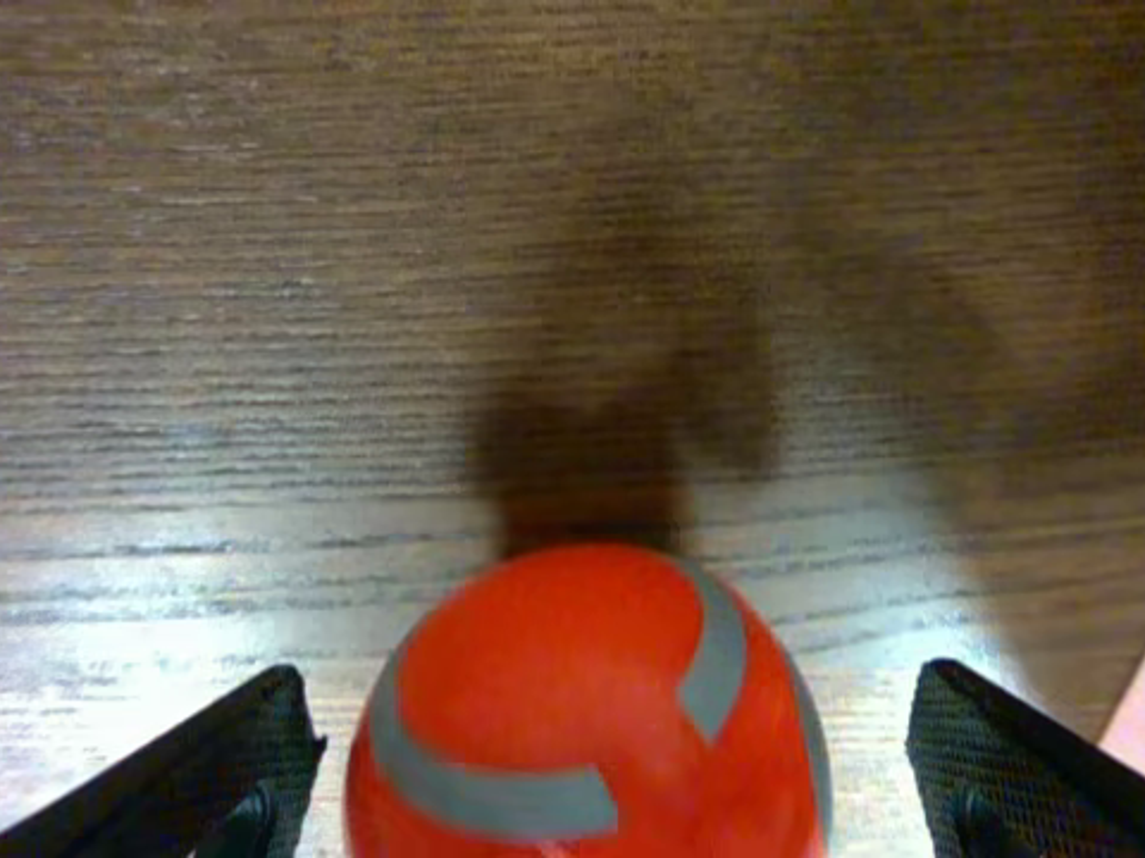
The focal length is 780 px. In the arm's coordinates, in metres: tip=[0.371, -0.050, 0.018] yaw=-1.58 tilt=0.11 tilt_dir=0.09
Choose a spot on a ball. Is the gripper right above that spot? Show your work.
Ball: at (588, 728)
Spot straight below the gripper: (613, 704)
Gap right in the image ≈ -0.002 m
Gap up in the image ≈ 0.009 m, after correcting for the viewing angle (in raw pixels, the point is below the landing spot)
Image right, in the arm's axes = (cos(yaw), sin(yaw)) = (cos(-1.58), sin(-1.58)) = (-0.009, -1.000)
Image up, in the arm's axes = (-sin(yaw), cos(yaw)) = (1.000, -0.009)
Move = gap right · image right + gap up · image up = -0.002 · (-0.009, -1.000) + 0.009 · (1.000, -0.009) = (0.009, 0.002) m
New position = tip + move = (0.371, -0.050) + (0.009, 0.002) = (0.380, -0.048) m
Distance to move = √(0.009² + 0.002²) = 0.009 m
Lined up (within 0.02 m)? 0.009 < 0.02, so yes
